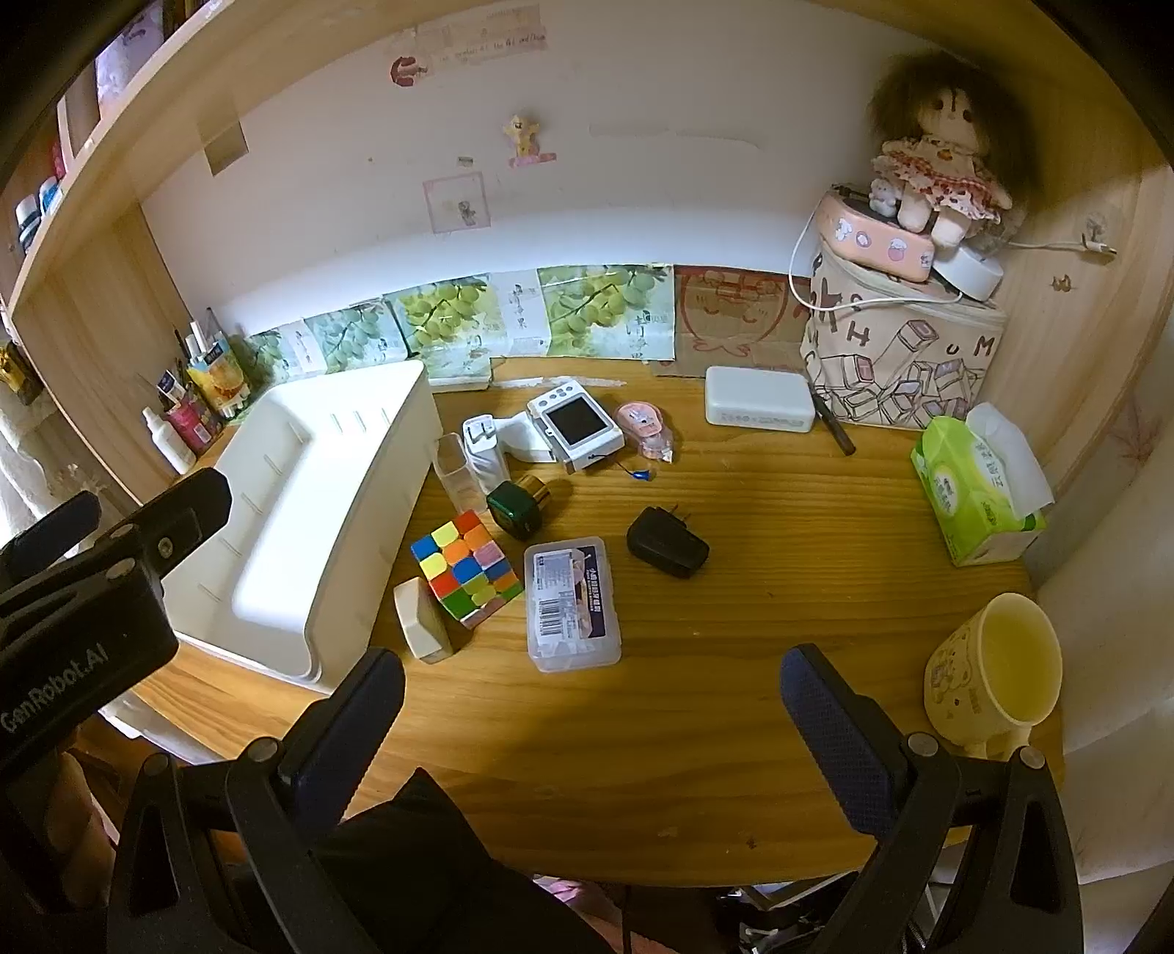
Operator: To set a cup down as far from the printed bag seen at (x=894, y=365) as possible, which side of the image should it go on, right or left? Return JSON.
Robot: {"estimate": "left"}
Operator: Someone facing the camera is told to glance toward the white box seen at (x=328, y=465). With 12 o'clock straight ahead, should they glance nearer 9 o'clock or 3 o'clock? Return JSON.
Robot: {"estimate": "3 o'clock"}
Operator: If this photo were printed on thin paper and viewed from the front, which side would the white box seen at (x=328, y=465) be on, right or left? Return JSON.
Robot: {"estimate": "left"}
